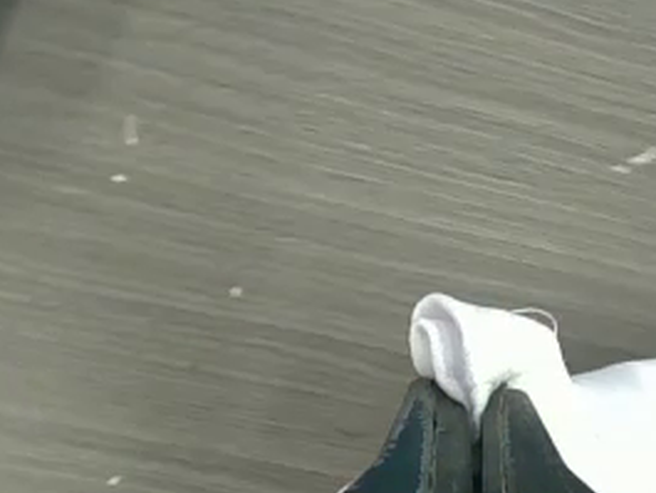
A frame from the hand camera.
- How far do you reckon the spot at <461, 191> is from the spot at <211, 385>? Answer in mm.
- About 112 millimeters.
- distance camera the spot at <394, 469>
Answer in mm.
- The spot at <394, 469> sits about 107 millimeters away.
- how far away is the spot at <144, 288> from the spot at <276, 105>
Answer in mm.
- That's roughly 80 millimeters.
